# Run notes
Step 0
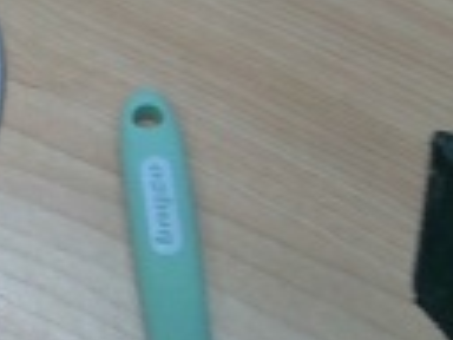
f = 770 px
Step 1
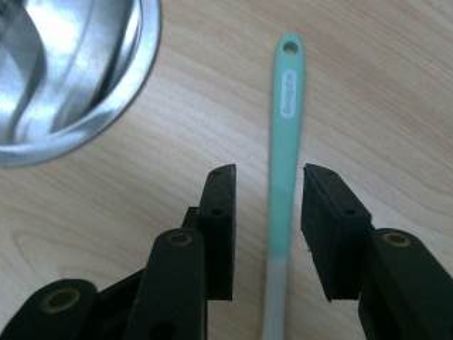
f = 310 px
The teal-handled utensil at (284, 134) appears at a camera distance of 14.8 cm.
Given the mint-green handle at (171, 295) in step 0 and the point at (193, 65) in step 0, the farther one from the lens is the point at (193, 65) in step 0.
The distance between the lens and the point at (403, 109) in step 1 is 15.0 cm.
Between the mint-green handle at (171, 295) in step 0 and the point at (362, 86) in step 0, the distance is 7.7 cm.
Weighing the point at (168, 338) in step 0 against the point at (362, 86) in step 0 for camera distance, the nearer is the point at (168, 338) in step 0.
